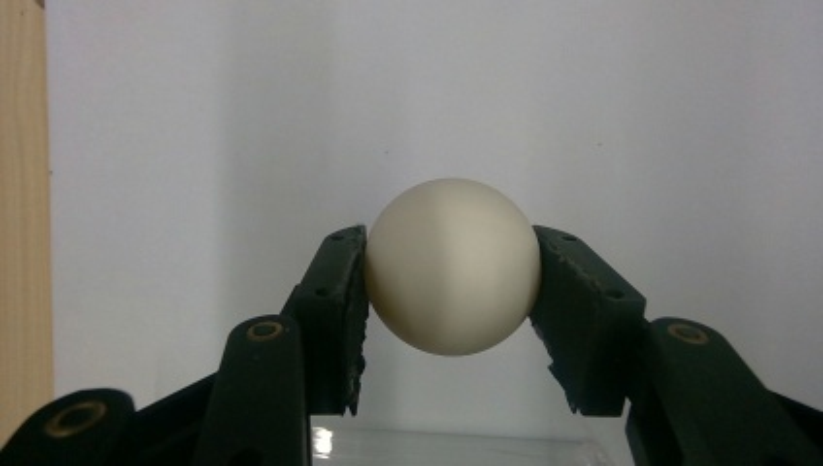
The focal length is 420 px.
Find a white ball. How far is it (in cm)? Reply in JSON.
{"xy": [453, 251], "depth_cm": 7.5}
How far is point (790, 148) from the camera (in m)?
0.232
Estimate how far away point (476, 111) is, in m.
0.256
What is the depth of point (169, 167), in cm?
28.6
